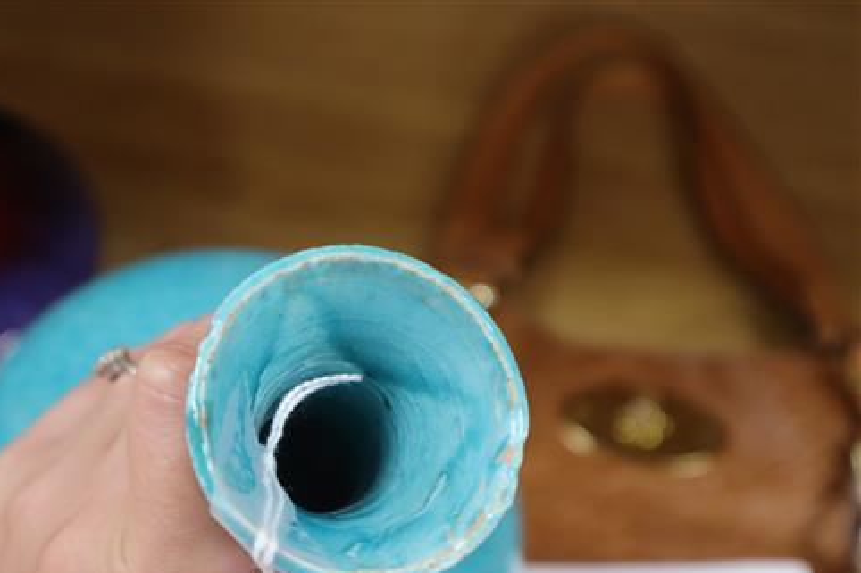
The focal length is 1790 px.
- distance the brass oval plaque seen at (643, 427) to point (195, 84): 0.25 m
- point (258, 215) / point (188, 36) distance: 0.08 m
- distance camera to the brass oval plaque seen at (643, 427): 0.59 m
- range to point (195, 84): 0.72 m
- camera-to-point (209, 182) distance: 0.70 m
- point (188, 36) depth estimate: 0.72 m
